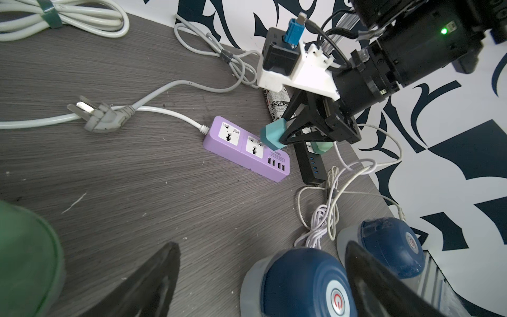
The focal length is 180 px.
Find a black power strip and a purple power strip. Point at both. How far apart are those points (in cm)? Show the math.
Black power strip: pixel (314, 175), depth ~ 37.0 cm
Purple power strip: pixel (229, 141), depth ~ 28.4 cm
Gap across the image ~ 17.4 cm
Depth gap = 37.0 - 28.4 = 8.6 cm
Total distance = sqrt(gap across the image**2 + depth gap**2) = sqrt(17.4**2 + 8.6**2) = 19.4 cm
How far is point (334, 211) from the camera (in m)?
0.394
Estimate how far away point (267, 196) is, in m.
0.315
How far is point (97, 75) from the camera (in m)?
0.249
